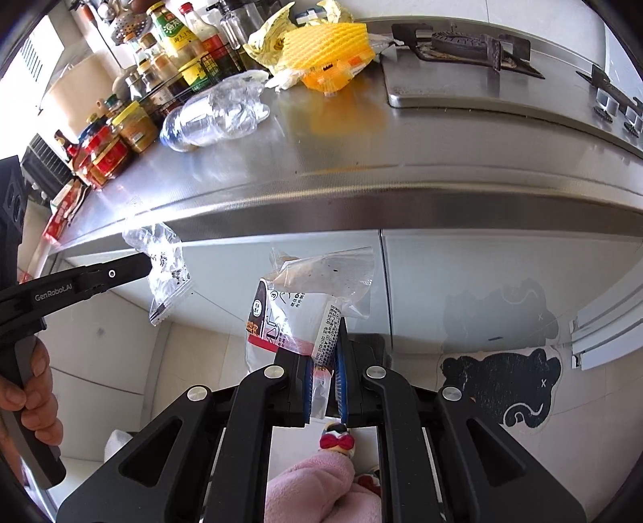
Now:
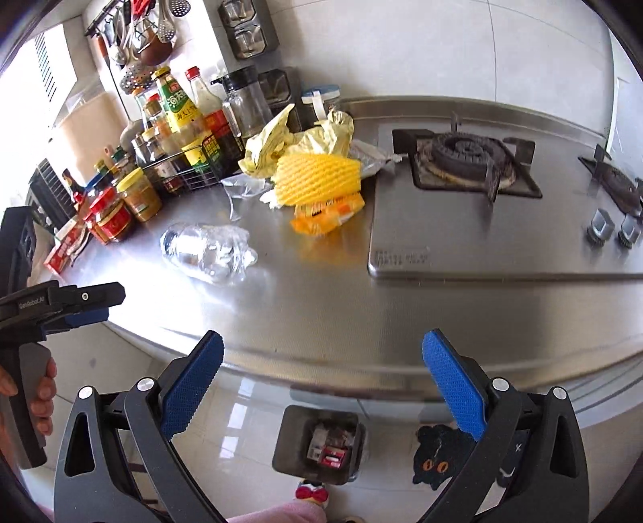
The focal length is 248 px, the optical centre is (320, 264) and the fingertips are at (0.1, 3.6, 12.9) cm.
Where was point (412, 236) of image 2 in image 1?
[428, 80]
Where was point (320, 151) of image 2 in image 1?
[325, 23]
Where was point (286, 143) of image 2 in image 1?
[289, 31]
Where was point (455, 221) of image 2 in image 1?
[466, 76]
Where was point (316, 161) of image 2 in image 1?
[322, 27]
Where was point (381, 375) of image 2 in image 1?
[420, 171]
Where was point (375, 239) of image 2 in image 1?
[392, 82]
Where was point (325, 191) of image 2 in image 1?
[334, 48]
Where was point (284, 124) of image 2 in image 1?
[286, 17]
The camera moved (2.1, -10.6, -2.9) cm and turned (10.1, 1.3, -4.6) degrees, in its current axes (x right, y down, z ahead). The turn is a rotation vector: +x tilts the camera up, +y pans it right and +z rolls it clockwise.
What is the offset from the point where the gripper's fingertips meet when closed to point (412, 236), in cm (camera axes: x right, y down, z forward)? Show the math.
Same point in image 1: (428, 80)
Lens distortion: too large to triangulate
Depth by eye ≈ 23.0 cm
Right of the camera ≈ 9.0 cm
Down from the camera ≈ -2.7 cm
Offset = (right, down, depth) − fingertips = (9.0, -2.7, 23.0) − (0.1, 3.6, 12.9) = (8.9, -6.3, 10.1) cm
Between the fingers? no
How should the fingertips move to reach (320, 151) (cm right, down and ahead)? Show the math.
Same point in image 1: (325, 23)
Lens distortion: too large to triangulate
Depth by eye ≈ 26.4 cm
Right of the camera ≈ 0.0 cm
Down from the camera ≈ -13.1 cm
Offset = (right, down, depth) − fingertips = (0.0, -13.1, 26.4) − (0.1, 3.6, 12.9) = (-0.1, -16.7, 13.5) cm
Between the fingers? no
